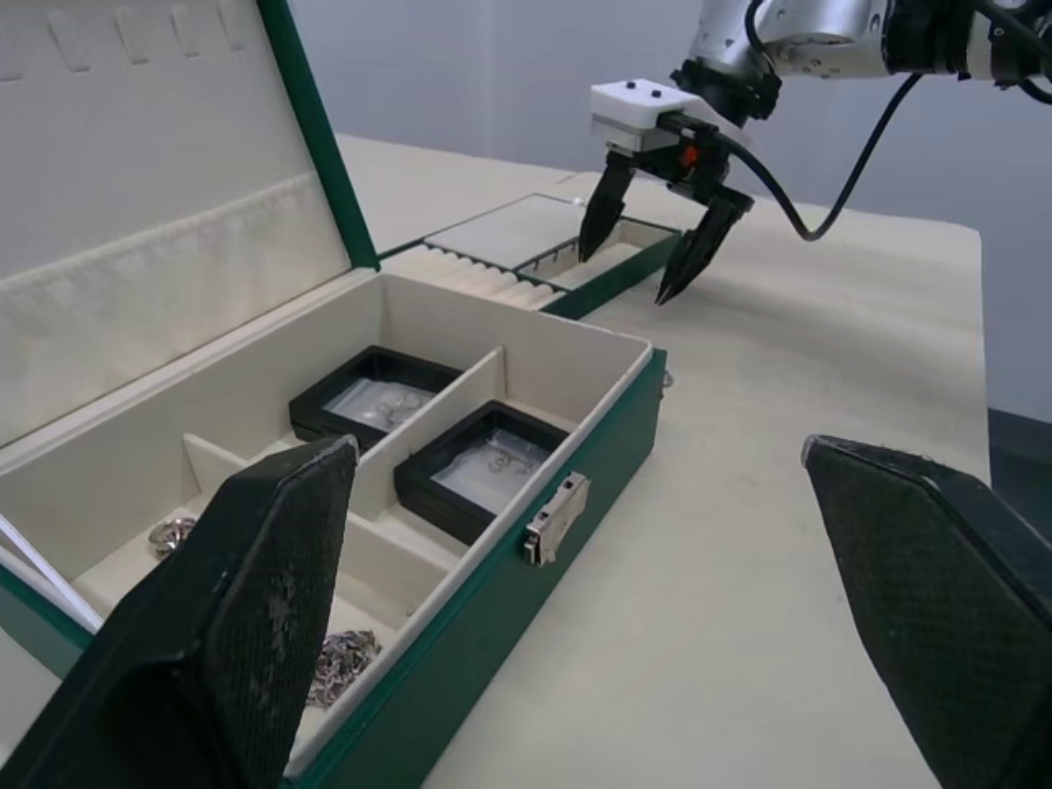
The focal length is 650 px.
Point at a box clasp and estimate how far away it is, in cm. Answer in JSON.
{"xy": [556, 516], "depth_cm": 21.1}
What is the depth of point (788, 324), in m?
0.436
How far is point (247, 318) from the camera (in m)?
0.311
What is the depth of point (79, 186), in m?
0.250
